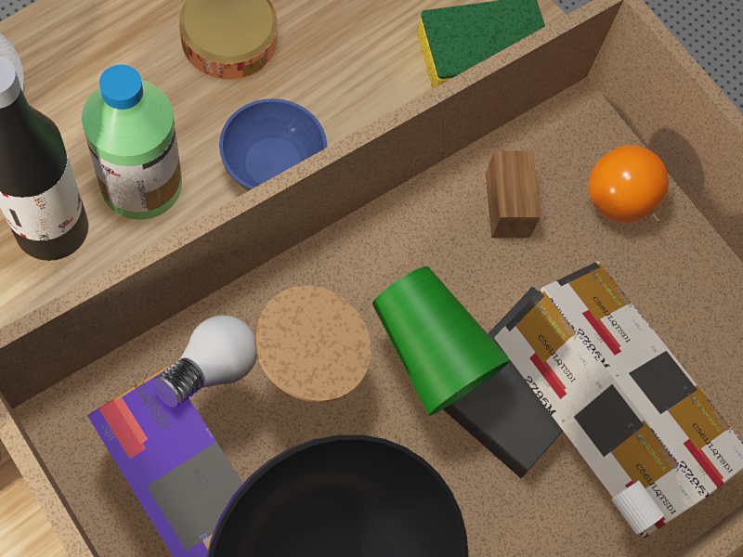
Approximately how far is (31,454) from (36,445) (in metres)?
0.124

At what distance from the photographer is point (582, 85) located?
3.436 ft

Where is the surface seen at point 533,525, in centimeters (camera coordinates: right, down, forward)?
(12.5, 19.0, 88.9)

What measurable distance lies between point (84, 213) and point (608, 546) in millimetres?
490

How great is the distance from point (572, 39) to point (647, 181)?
5.20 inches

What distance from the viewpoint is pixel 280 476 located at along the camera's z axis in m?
0.757

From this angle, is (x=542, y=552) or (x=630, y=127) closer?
(x=542, y=552)

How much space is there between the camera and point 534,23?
3.381ft

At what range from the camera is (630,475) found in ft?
2.794

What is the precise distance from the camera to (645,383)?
847 millimetres

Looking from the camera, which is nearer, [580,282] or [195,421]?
[195,421]

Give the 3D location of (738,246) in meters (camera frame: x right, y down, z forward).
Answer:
(0.313, -0.027, 0.985)

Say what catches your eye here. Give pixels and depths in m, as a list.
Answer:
- bowl [268, 140]: 0.996 m
- coaster [312, 343]: 0.830 m

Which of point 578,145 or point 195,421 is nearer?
point 195,421

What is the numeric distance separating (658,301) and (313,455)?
1.203ft

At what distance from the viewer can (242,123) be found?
0.983 meters

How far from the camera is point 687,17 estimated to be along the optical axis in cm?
222.6

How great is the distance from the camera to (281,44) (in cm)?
104.0
